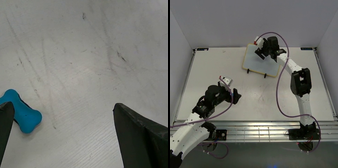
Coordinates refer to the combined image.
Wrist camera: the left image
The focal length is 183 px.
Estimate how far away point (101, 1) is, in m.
0.385
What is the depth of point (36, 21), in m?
0.347
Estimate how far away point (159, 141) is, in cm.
7.4
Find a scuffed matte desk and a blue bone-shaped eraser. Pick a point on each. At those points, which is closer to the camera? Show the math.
Scuffed matte desk: at (119, 42), depth ≈ 36.6 cm
Blue bone-shaped eraser: at (20, 112), depth ≈ 27.9 cm
Compare the depths: 27.9 < 36.6
Answer: blue bone-shaped eraser
